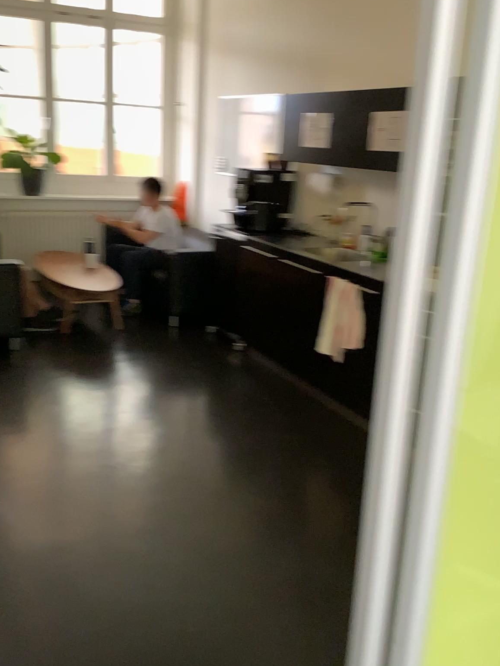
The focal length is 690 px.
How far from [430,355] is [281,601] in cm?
165

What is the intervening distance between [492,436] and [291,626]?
1394 mm

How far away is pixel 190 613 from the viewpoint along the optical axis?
236 centimetres

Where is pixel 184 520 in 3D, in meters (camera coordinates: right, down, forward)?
(-0.28, 0.79, 2.93)

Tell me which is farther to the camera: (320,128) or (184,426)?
(320,128)

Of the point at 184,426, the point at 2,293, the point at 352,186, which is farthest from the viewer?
the point at 2,293

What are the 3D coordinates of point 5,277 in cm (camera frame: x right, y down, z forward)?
(-168, -38, 474)

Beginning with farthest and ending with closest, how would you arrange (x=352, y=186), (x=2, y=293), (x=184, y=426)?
1. (x=2, y=293)
2. (x=352, y=186)
3. (x=184, y=426)

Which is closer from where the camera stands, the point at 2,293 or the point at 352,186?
the point at 352,186

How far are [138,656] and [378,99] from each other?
10.9 ft

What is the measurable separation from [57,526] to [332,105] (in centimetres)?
301

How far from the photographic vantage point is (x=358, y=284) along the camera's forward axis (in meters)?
3.97

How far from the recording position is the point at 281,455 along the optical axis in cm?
357

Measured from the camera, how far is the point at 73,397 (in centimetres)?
416

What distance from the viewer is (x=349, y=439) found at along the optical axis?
3.76m

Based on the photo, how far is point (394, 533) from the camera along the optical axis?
3.92 ft

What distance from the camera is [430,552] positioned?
1145mm

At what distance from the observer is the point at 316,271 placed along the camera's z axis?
420 cm

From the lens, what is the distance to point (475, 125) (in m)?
0.97

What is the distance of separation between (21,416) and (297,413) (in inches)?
62.2

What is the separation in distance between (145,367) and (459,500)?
371 centimetres

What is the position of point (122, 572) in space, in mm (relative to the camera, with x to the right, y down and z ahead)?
(-471, 885, 2562)
